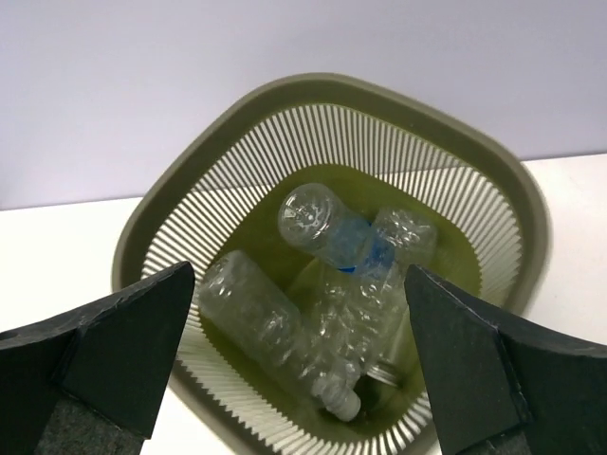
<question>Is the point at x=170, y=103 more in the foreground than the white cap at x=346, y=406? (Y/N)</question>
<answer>N</answer>
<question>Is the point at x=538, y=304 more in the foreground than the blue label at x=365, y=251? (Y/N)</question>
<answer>N</answer>
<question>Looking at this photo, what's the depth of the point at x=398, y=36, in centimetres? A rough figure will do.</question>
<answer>The camera is 37 centimetres from the point at x=398, y=36.</answer>
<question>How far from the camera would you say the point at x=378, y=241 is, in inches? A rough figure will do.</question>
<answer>Estimated at 14 inches.</answer>
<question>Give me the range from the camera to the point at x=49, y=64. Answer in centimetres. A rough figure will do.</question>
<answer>41 centimetres from the camera.</answer>
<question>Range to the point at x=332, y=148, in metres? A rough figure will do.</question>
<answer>Estimated at 0.34 metres.</answer>
